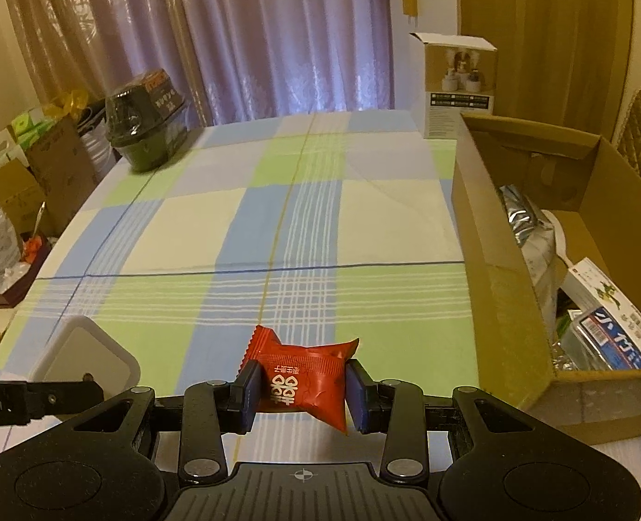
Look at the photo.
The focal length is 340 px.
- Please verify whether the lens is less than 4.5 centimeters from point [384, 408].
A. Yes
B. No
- B. No
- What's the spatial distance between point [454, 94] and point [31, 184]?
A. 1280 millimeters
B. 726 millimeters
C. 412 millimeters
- A. 1280 millimeters
